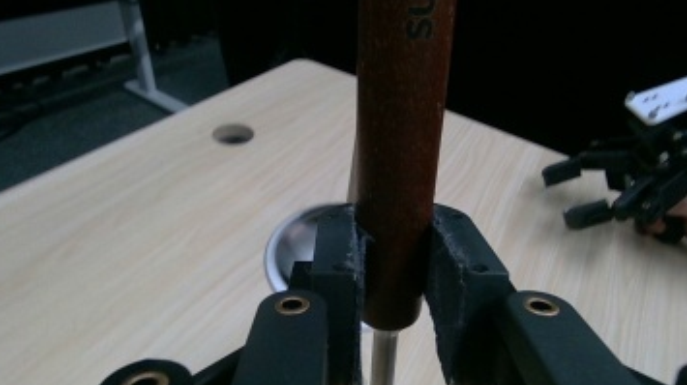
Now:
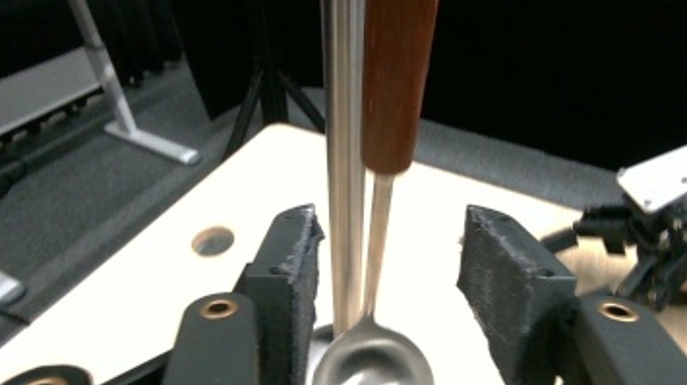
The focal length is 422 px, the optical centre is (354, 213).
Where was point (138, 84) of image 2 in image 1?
[163, 51]
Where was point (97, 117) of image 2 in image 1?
[118, 74]
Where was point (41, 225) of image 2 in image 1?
[49, 163]
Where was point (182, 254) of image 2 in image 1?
[202, 143]
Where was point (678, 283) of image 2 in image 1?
[671, 201]
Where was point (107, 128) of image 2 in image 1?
[127, 85]
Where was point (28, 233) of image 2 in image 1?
[34, 168]
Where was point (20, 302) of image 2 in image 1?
hidden
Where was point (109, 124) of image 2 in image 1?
[129, 82]
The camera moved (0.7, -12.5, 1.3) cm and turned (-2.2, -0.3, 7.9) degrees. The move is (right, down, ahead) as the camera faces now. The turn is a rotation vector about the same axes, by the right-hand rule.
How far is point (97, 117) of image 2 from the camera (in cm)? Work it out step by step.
Same point in image 1: (118, 74)
Lens distortion: small
Without the rotation = (118, 74) rotated by (2.2, 0.3, -7.9) degrees = (100, 90)
Shift in y = 90 − 117 = -27 px
Pixels from centre = 90 − 213 = -123 px
Depth = (focal length × move down − pixels from centre × move ahead) ÷ shift = (422 × (-12.5) − (-123) × 1.3) ÷ (-27) = (-5275 − (-159.9)) ÷ (-27) = -5115.1 ÷ (-27) = 189.4 cm
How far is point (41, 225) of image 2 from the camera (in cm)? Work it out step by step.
Same point in image 1: (49, 163)
Lens distortion: small
Without the rotation = (49, 163) rotated by (2.2, 0.3, -7.9) degrees = (46, 189)
Shift in y = 189 − 225 = -36 px
Pixels from centre = 189 − 213 = -24 px
Depth = (focal length × move down − pixels from centre × move ahead) ÷ shift = (422 × (-12.5) − (-24) × 1.3) ÷ (-36) = (-5275 − (-31.2)) ÷ (-36) = -5243.8 ÷ (-36) = 145.7 cm
